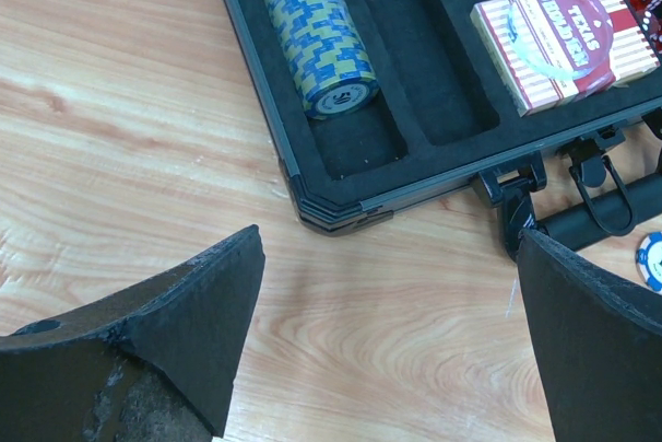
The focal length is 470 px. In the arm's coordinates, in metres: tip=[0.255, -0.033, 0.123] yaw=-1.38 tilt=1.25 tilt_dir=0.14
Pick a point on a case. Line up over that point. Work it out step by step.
Case: at (438, 140)
Where the gripper would land: (357, 288)
Offset right in the picture ≈ 0.037 m
Offset up in the picture ≈ 0.074 m
Picture right, in the arm's axes = (cos(yaw), sin(yaw)) = (cos(-1.38), sin(-1.38)) = (0.190, -0.982)
Picture up, in the arm's axes = (-sin(yaw), cos(yaw)) = (0.982, 0.190)
Move = offset right × picture right + offset up × picture up = 0.037 × (0.190, -0.982) + 0.074 × (0.982, 0.190) = (0.080, -0.022) m
Target = tip + move = (0.255, -0.033) + (0.080, -0.022) = (0.335, -0.055) m
Distance to move = √(0.080² + (-0.022)²) = 0.083 m
Lined up already (within 0.02 m)? 0.083 ≥ 0.02, so no
